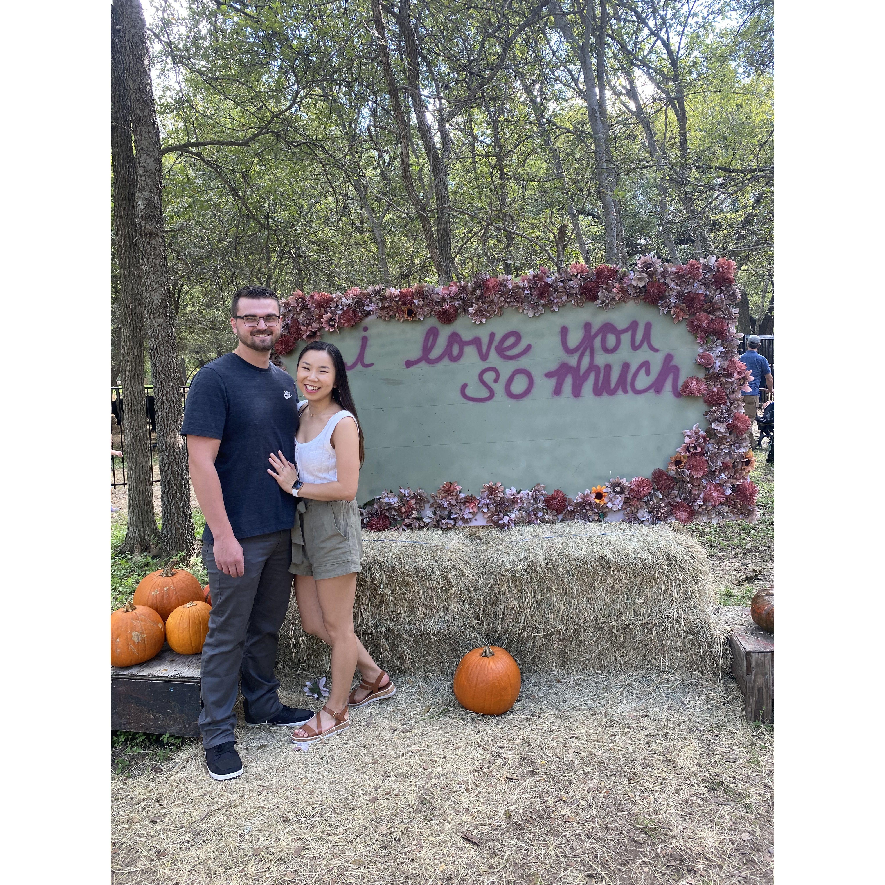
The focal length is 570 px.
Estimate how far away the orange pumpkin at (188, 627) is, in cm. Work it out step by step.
Opposite edges: (190, 601), (190, 654)
Actual size ≈ 25.7 cm
Apparent size = 654 - 601 = 53 px
Depth = focal length × actual size / apparent size = 570 × 25.7 / 53 = 276.4 cm
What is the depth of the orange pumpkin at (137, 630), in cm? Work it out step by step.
Opposite edges: (130, 601), (130, 665)
Actual size ≈ 30.5 cm
Apparent size = 665 - 601 = 64 px
Depth = focal length × actual size / apparent size = 570 × 30.5 / 64 = 271.6 cm
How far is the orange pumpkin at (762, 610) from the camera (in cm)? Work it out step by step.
Opposite edges: (769, 587), (769, 633)
Actual size ≈ 23.0 cm
Apparent size = 633 - 587 = 46 px
Depth = focal length × actual size / apparent size = 570 × 23.0 / 46 = 285.0 cm
